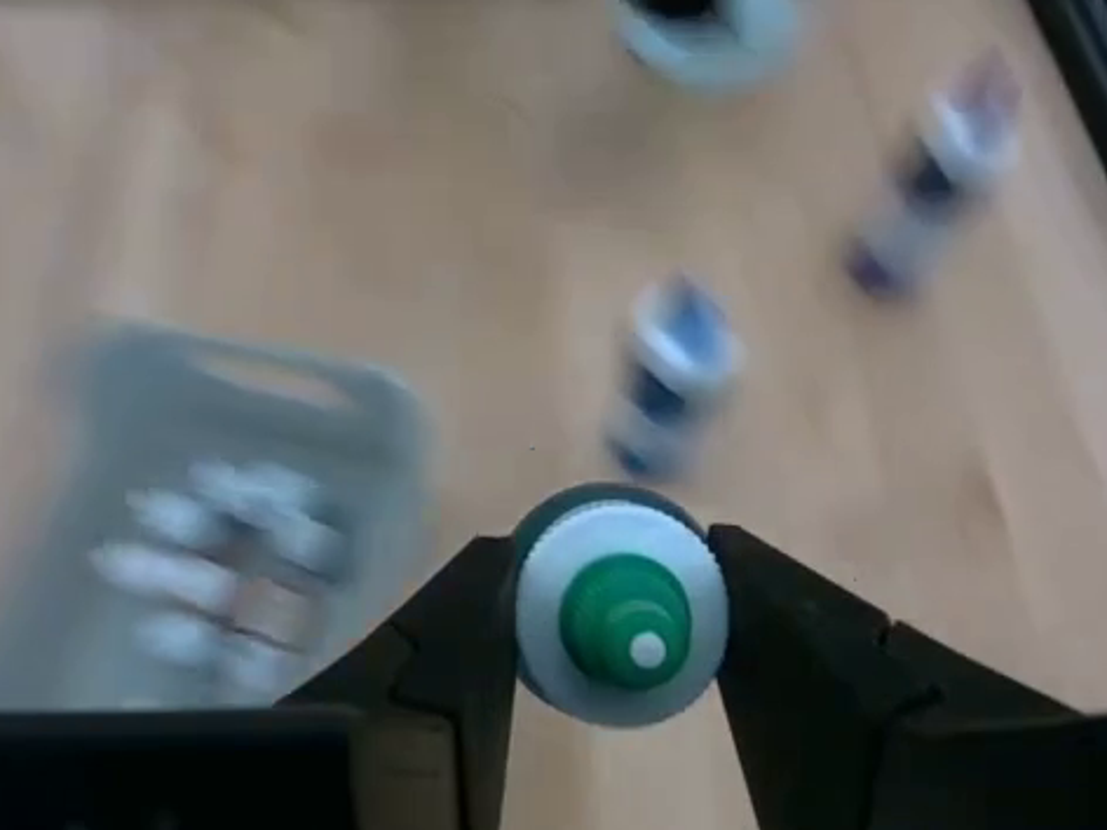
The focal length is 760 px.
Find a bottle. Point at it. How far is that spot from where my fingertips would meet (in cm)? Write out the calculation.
Where the fingertips would meet: pixel (613, 554), depth ≈ 10.9 cm
Bottle: pixel (965, 151), depth ≈ 27.5 cm
Forward = object depth - fingertip depth = 27.5 - 10.9 = 16.6 cm
Right of the fingertips ≈ 14.5 cm
Down from the fingertips ≈ -11.8 cm
Total distance = sqrt(forward^2 + right^2 + down^2) = sqrt(16.6^2 + 14.5^2 + (-11.8)^2) = 25.0 cm
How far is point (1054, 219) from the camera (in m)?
0.37
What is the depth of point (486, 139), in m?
0.40
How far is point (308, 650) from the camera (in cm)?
28.8
